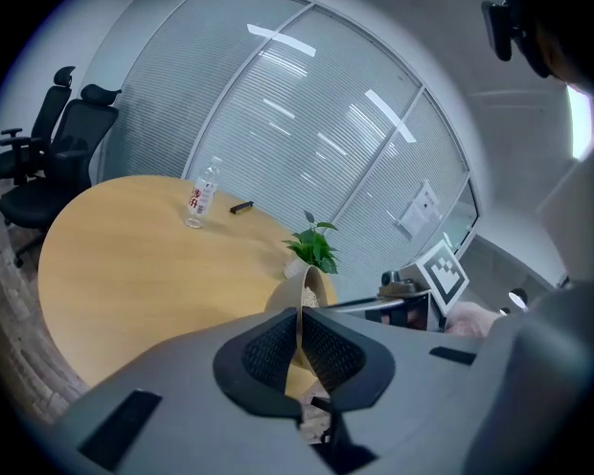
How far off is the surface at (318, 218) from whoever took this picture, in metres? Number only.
1.027
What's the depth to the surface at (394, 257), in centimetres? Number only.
121.2
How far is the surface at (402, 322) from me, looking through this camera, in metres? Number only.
0.124
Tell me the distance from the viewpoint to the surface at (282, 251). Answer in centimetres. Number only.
61.2
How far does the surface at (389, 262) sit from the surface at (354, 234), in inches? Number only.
20.6
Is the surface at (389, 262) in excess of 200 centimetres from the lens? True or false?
False
